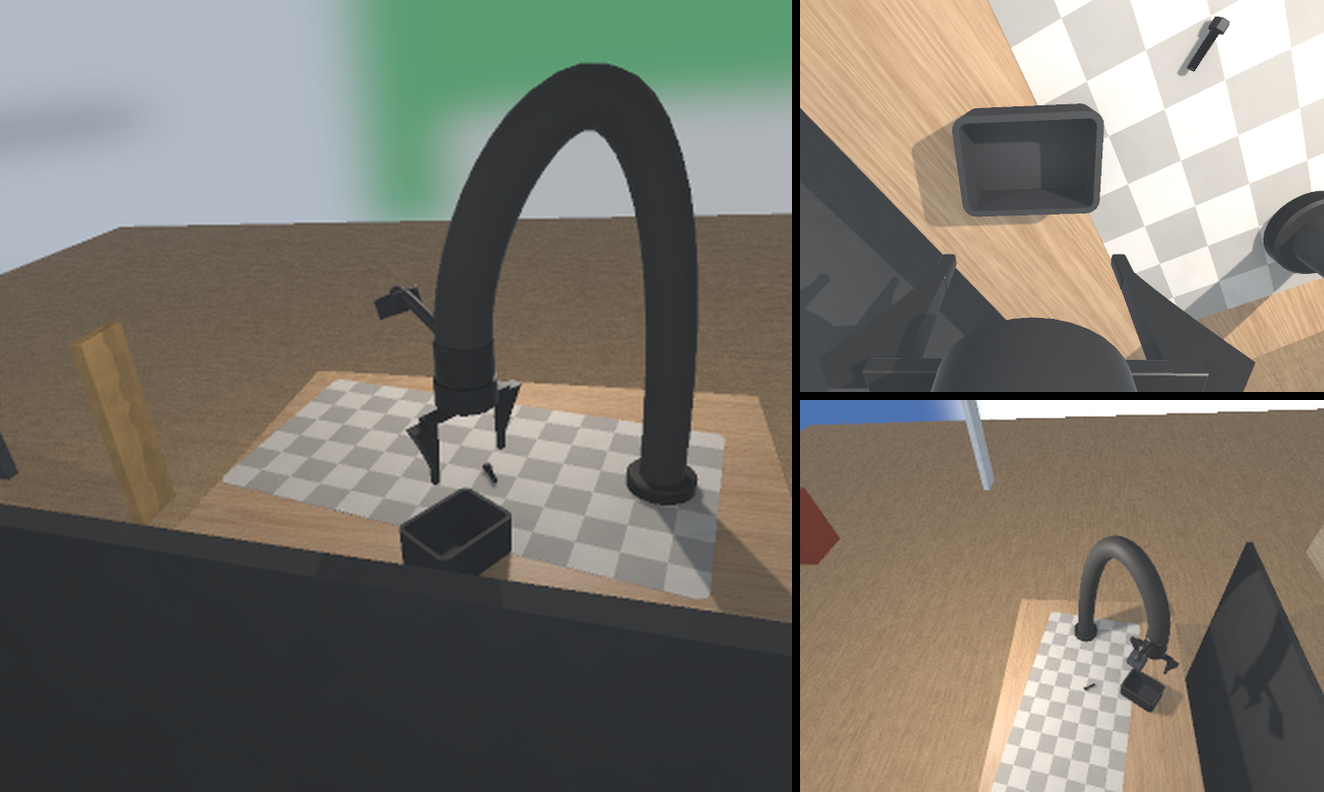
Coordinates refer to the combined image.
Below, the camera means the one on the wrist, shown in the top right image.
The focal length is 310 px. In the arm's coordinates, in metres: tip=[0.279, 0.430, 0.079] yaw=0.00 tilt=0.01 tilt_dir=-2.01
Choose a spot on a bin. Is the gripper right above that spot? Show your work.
Bin: pixel (1029, 160)
Going straight down, the gripper lands at: (1033, 178)
Offset right in the image ≈ -0.004 m
Offset up in the image ≈ 0.019 m
Image right, in the arm's axes = (cos(yaw), sin(yaw)) = (cos(0.00), sin(0.00)) = (1.000, 0.000)
Image up, in the arm's axes = (-sin(yaw), cos(yaw)) = (0.000, 1.000)
Move = offset right × image right + offset up × image up = -0.004 × (1.000, 0.000) + 0.019 × (0.000, 1.000) = (-0.004, 0.019) m
Goal = tip + move = (0.279, 0.430) + (-0.004, 0.019) = (0.275, 0.449) m
Distance to move = √((-0.004)² + 0.019²) = 0.019 m
Lined up (within 0.02 m)? 0.019 < 0.02, so yes
